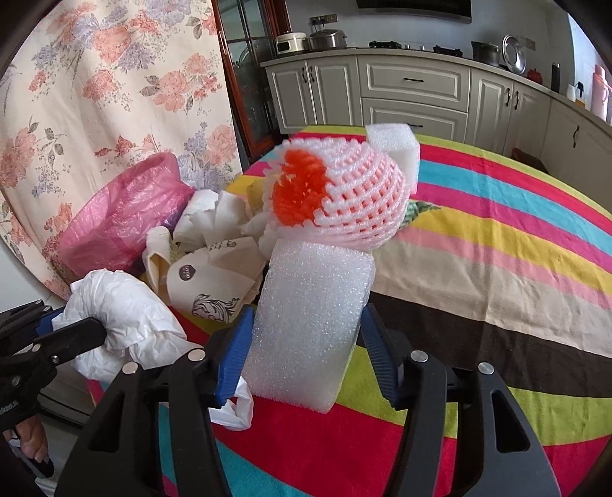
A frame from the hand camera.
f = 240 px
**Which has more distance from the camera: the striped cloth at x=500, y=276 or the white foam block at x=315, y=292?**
the striped cloth

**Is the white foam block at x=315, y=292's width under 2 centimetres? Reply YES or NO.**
NO

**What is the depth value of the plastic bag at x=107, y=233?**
approximately 19.1 centimetres

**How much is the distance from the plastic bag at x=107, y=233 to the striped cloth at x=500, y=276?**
approximately 39.9 centimetres

